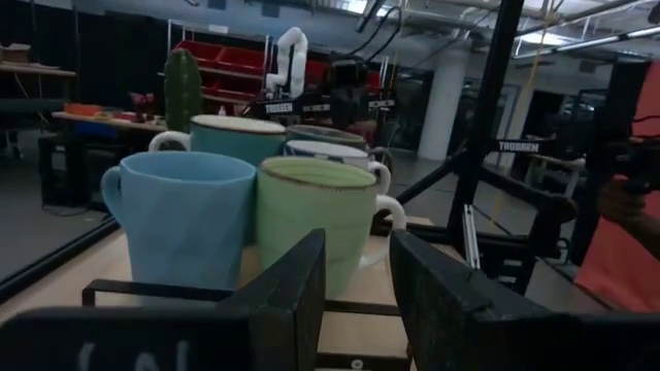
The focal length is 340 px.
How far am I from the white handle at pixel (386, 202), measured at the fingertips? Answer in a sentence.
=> Distance from the claw tips to the white handle at pixel (386, 202) is estimated at 16.0 cm.
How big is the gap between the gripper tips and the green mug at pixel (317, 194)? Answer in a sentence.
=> From the end effector fingertips to the green mug at pixel (317, 194) it is 10.2 cm.
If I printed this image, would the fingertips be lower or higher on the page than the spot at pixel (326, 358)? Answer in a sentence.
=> The fingertips are higher in the image.
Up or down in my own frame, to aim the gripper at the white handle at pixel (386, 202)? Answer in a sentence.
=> For pointing at the white handle at pixel (386, 202), the required vertical shift in the gripper's frame is down.
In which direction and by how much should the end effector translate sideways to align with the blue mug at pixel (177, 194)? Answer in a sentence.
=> Compared with the fingertips, the blue mug at pixel (177, 194) sits off to the side by 10.2 cm left.
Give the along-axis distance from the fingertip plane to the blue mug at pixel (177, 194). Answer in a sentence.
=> Along where the gripper points, the separation between its tips and the blue mug at pixel (177, 194) is 8.8 cm.
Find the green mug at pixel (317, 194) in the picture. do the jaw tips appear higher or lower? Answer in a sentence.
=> In the picture, the jaw tips appear lower than the green mug at pixel (317, 194).
